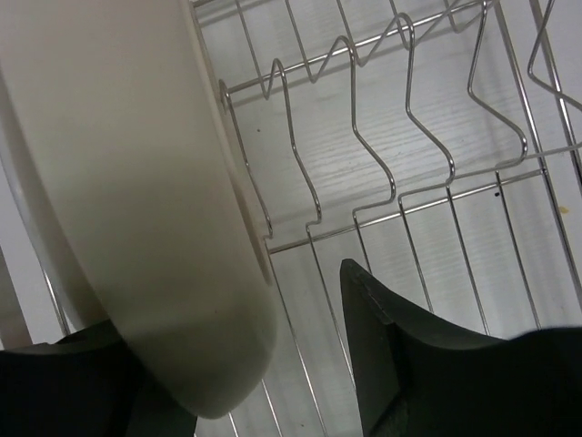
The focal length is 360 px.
the dish rack at column 403, row 127 left or right of hand = right
the dish rack at column 403, row 127 depth along approach from fingertips = 4.9 inches
